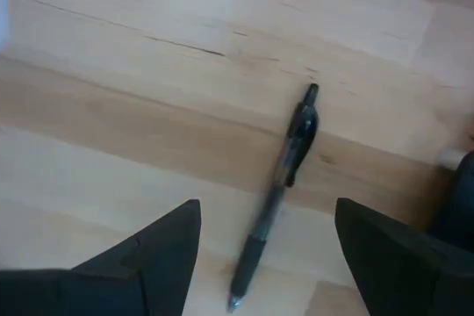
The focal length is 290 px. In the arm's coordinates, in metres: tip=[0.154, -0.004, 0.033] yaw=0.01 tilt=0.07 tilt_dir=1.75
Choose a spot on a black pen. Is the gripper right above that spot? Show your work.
Black pen: at (276, 195)
Spot straight below the gripper: (261, 168)
Error right in the image ≈ 0.009 m
Error up in the image ≈ -0.014 m
Image right, in the arm's axes = (cos(yaw), sin(yaw)) = (cos(0.01), sin(0.01)) = (1.000, 0.010)
Image up, in the arm's axes = (-sin(yaw), cos(yaw)) = (-0.010, 1.000)
Move = error right × image right + error up × image up = 0.009 × (1.000, 0.010) + (-0.014) × (-0.010, 1.000) = (0.009, -0.014) m
Goal = tip + move = (0.154, -0.004) + (0.009, -0.014) = (0.163, -0.018) m
Length of the move = √(0.009² + (-0.014)²) = 0.017 m
Lined up (within 0.02 m)? 0.017 < 0.02, so yes
